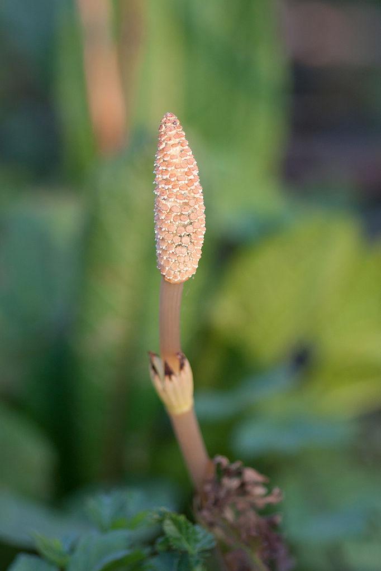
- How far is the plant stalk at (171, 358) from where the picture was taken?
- ~211 mm
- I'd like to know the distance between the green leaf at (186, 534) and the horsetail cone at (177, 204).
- ~61 mm
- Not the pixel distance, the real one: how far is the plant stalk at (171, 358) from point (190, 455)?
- ~21 mm
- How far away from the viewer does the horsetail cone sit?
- ~195 mm
